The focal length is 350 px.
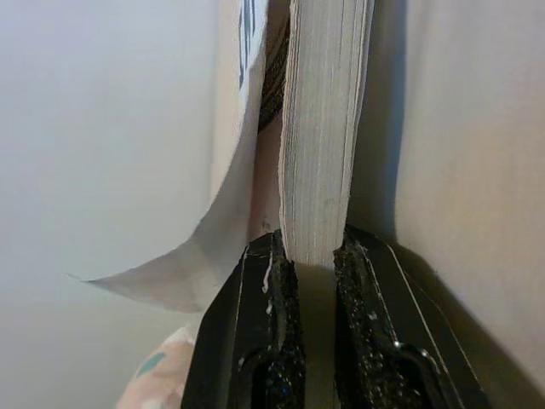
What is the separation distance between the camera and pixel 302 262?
0.080 meters

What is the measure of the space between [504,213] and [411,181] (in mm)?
21

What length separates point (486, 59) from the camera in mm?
65

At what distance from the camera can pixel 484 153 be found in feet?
0.220

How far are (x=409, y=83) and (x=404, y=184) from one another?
0.023 m

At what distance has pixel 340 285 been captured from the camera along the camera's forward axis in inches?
2.84

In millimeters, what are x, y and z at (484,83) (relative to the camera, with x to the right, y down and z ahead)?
(40, -23, 66)

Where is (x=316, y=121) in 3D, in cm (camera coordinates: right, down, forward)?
(0.9, -1.8, 7.8)

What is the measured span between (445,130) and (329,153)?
0.080 feet

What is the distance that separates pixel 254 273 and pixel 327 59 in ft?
0.160

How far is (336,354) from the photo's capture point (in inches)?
2.85

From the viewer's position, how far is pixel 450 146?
0.236ft

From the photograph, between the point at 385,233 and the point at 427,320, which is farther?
the point at 385,233

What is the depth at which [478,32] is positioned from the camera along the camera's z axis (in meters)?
0.066

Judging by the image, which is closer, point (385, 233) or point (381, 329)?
point (381, 329)

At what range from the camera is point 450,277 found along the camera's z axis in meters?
0.072

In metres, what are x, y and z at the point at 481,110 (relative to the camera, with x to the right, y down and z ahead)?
(0.040, -0.018, 0.067)

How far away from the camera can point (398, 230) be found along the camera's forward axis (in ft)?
0.278

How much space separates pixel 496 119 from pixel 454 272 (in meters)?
0.031
